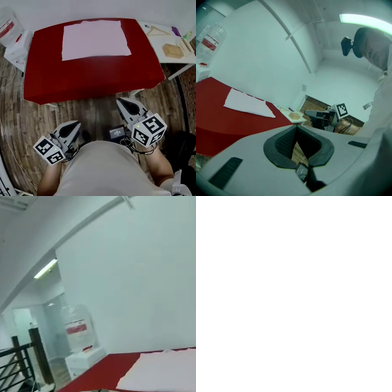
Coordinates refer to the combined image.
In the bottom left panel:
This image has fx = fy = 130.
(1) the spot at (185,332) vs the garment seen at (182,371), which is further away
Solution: The spot at (185,332).
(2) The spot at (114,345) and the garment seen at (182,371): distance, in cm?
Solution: Around 70.4 centimeters.
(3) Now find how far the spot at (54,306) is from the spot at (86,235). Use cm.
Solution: Around 327.5 centimeters.
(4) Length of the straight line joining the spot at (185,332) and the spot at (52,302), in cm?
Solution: Around 404.2 centimeters.
